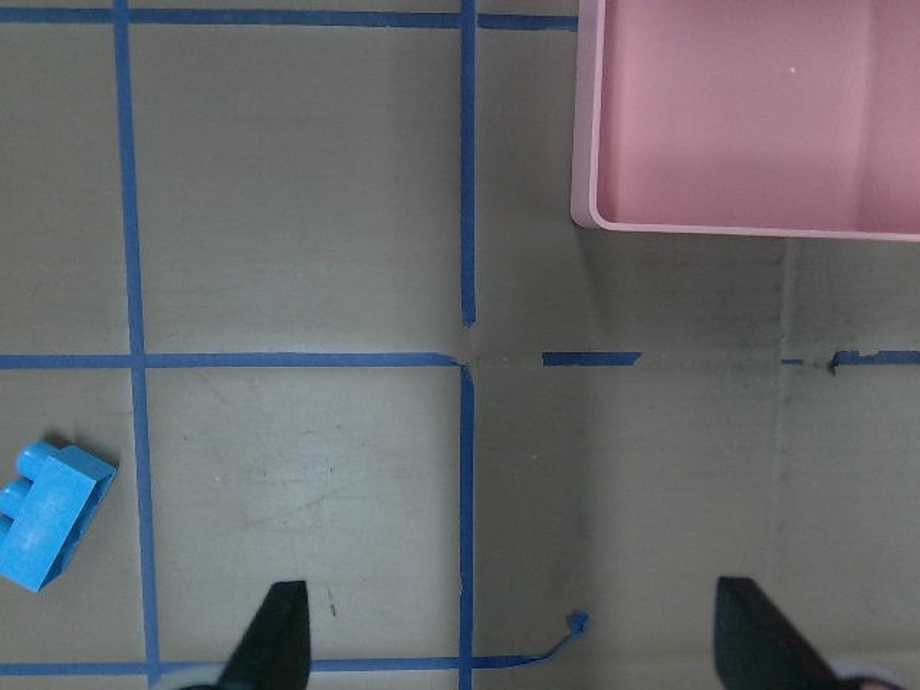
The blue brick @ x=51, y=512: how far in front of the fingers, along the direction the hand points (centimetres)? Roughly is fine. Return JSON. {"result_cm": 29}
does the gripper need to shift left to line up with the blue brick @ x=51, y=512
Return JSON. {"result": true}
